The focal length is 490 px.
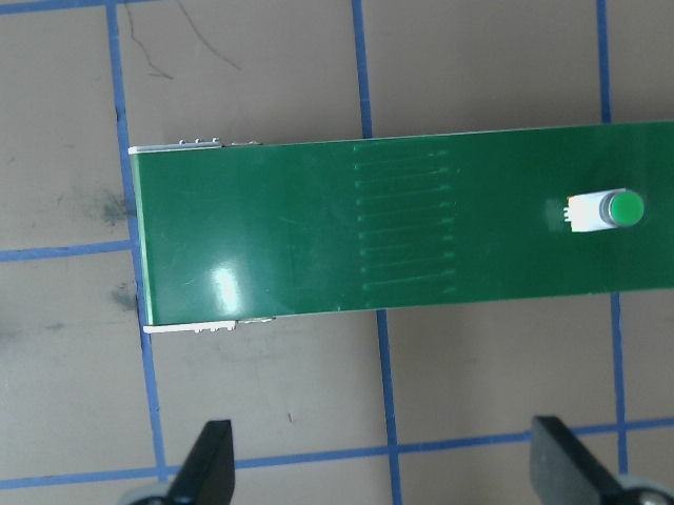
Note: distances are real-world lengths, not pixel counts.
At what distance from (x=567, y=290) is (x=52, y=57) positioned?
53.6 centimetres

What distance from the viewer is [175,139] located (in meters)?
0.48

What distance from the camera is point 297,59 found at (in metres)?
0.48

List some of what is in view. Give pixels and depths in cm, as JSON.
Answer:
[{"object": "button", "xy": [606, 209], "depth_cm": 37.6}]

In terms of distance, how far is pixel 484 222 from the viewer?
41.9cm

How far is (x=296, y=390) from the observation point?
19.71 inches

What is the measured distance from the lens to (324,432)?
0.50m

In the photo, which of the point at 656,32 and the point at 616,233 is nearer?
the point at 616,233

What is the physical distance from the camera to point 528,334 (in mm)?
501

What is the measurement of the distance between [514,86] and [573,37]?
0.253 feet

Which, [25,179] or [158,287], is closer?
[158,287]

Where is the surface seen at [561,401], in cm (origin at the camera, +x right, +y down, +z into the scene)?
(22.7, 15.8, 50.5)

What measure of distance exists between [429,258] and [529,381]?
19.4cm

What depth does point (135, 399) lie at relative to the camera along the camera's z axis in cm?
49.8

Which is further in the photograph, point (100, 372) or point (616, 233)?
point (100, 372)

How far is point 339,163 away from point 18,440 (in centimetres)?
43.6

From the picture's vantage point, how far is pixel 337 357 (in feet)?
1.64

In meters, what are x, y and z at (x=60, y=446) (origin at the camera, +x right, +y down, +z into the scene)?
(-0.291, 0.204, 0.500)
